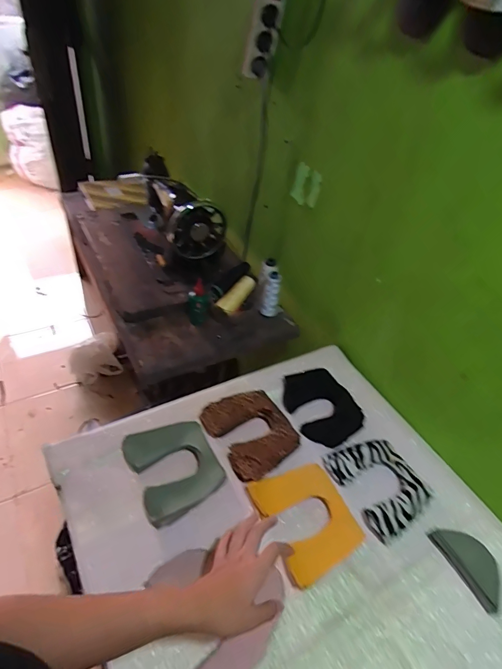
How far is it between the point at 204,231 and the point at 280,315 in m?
0.272

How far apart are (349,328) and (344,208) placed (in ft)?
0.861

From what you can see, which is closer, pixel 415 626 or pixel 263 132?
pixel 415 626

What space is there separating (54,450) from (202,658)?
1.213 ft

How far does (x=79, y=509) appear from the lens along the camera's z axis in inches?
23.81

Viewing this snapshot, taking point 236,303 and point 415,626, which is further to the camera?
point 236,303

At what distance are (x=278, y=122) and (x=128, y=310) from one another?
21.75 inches

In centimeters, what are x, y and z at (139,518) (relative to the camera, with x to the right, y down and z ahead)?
(-16.8, 27.8, 60.1)

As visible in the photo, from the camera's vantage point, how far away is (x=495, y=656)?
514 mm

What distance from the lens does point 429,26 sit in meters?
0.554

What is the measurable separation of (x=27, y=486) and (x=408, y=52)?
1.562 m

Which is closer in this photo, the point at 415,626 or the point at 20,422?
the point at 415,626

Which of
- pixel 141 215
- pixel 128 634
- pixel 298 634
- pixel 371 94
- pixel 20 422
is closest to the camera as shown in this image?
pixel 128 634

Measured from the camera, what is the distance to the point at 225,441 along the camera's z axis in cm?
70.6

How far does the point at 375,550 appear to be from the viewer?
0.586 meters

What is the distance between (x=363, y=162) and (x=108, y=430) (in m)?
0.665

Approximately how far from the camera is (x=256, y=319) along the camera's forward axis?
0.959 meters

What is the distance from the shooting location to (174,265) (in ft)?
3.368

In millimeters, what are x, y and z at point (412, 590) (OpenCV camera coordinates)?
(227, 361, 561)

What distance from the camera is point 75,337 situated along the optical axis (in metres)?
2.045

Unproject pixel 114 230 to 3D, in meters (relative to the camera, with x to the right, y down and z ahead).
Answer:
(-0.399, -0.304, 1.164)

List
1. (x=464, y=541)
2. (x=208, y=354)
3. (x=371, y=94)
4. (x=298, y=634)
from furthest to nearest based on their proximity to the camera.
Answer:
1. (x=208, y=354)
2. (x=371, y=94)
3. (x=464, y=541)
4. (x=298, y=634)

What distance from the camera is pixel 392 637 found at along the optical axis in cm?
51.8
